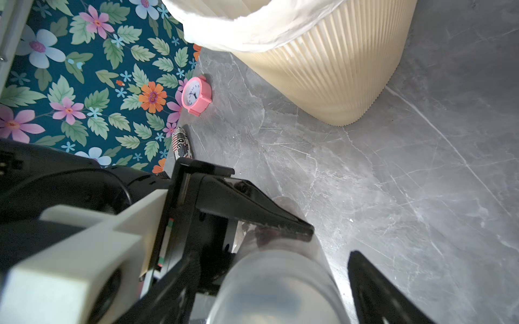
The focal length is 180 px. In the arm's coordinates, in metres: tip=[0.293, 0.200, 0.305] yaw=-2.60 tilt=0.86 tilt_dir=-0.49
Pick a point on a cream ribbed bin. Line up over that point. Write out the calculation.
Cream ribbed bin: pixel (332, 70)
Going straight down, the gripper lands at: (350, 223)
Gap right in the picture ≈ 0.026 m, ignoring height (the point only appears left of the landing spot because of the viewpoint)
Gap up in the picture ≈ 0.157 m
Picture right, in the arm's axes = (cos(yaw), sin(yaw)) = (cos(-2.60), sin(-2.60)) = (-0.857, -0.516)
Picture up, in the arm's axes = (-sin(yaw), cos(yaw)) = (0.516, -0.857)
Move = gap right × picture right + gap up × picture up = 0.026 × (-0.857, -0.516) + 0.157 × (0.516, -0.857) = (0.059, -0.148) m
New position = tip + move = (0.293, 0.200) + (0.059, -0.148) = (0.352, 0.052) m
Distance to move = √(0.059² + (-0.148)²) = 0.159 m
Lined up to begin with (within 0.02 m)? 0.159 ≥ 0.02, so no
